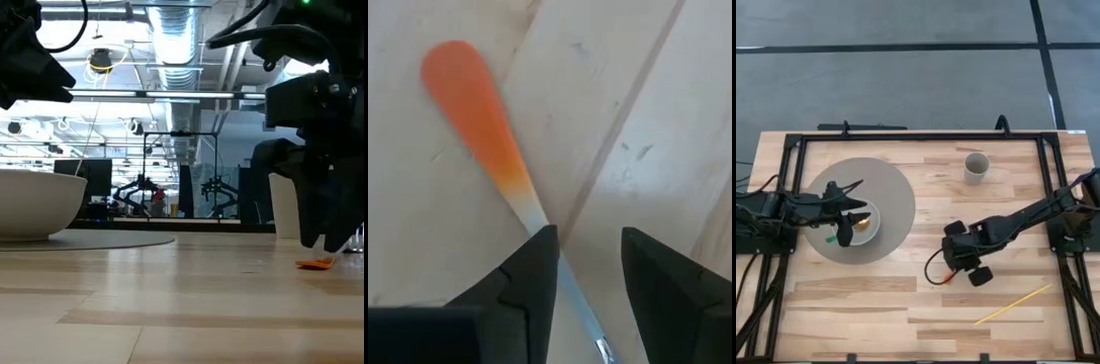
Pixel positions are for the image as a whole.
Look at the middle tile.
Input: Give me the depth of the orange handle at <472, 111>.
1) 0.25 m
2) 0.16 m
3) 0.40 m
4) 0.10 m
Output: 4) 0.10 m
Input: the camera and the spot at pixel <648, 245> less than 0.071 m apart?
1) Yes
2) No
Output: 2) No
Input: What distance separates the spot at pixel <396, 147> from the camera?
1) 0.10 m
2) 0.06 m
3) 0.18 m
4) 0.04 m
Output: 1) 0.10 m
Input: Does the spot at pixel <694, 48> or the spot at pixel <681, 284> sit farther from the camera?
1) the spot at pixel <681, 284>
2) the spot at pixel <694, 48>
Output: 2) the spot at pixel <694, 48>
